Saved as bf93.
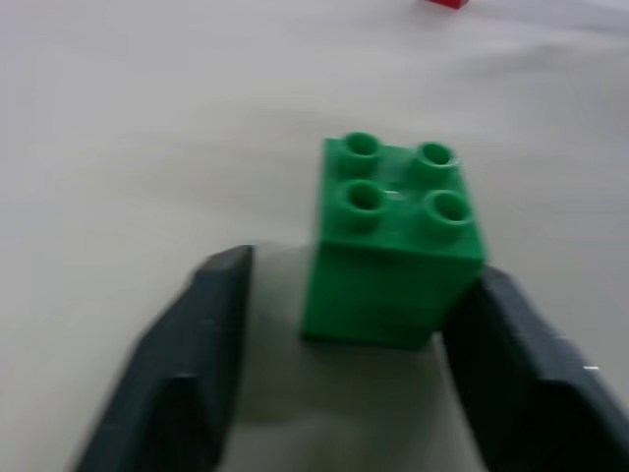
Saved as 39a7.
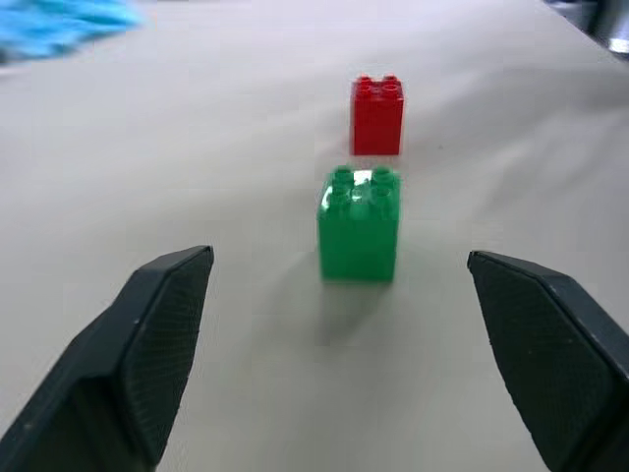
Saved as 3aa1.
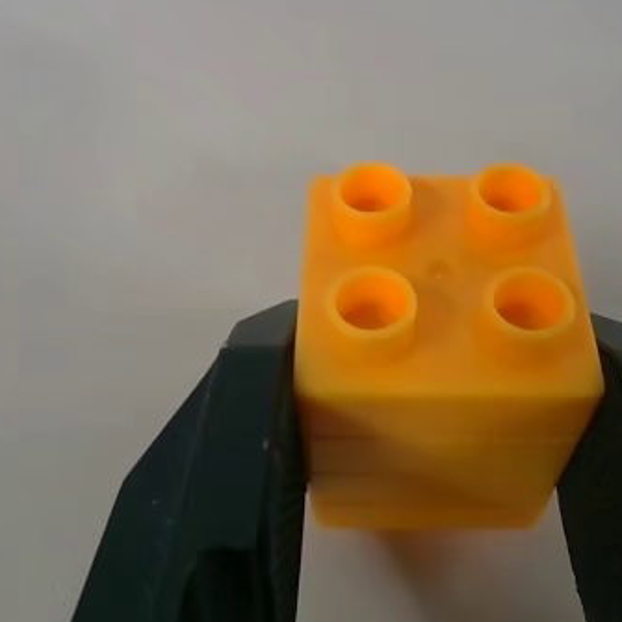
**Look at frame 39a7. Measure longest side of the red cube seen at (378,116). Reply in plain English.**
The length of the red cube seen at (378,116) is about 0.051 m.

